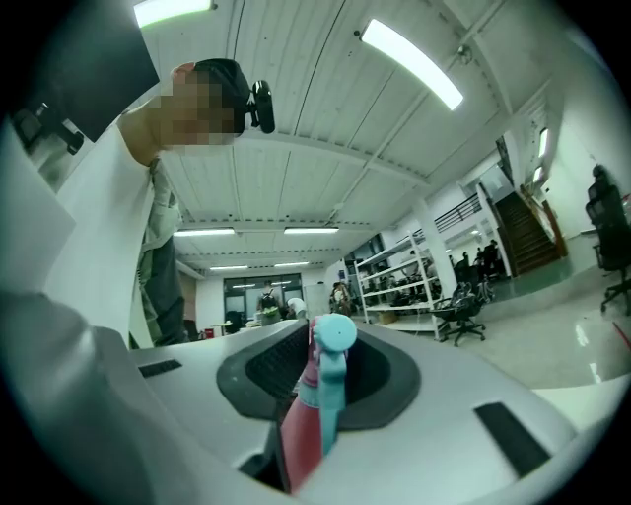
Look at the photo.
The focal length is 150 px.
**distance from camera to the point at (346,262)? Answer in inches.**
195.0 inches

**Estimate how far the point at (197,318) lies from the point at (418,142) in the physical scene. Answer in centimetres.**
690.9 centimetres

